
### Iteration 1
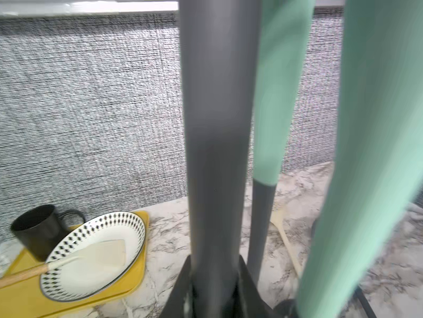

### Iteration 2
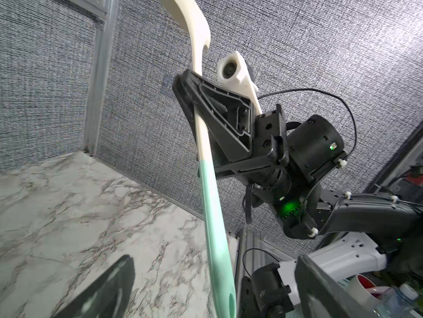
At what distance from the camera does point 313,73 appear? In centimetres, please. Roughly 52.3 centimetres.
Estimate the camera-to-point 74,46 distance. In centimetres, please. About 55.4 centimetres.
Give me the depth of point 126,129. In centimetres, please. 70.8 centimetres, roughly.
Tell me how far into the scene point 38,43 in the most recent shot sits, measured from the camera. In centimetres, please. It's roughly 47.4 centimetres from the lens.
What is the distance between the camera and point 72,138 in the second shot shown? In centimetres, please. That's 67.8 centimetres.
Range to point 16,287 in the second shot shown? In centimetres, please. Its depth is about 30.7 centimetres.
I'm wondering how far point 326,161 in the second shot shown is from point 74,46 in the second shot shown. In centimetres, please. 73.7 centimetres
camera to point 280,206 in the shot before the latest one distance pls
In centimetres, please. Around 49.3 centimetres.
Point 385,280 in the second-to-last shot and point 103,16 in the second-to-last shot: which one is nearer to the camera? I'd say point 385,280 in the second-to-last shot.
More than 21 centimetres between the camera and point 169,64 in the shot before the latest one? yes
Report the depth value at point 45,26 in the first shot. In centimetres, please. 36.3 centimetres or so.
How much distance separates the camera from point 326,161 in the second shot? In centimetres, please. That's 21.5 centimetres.
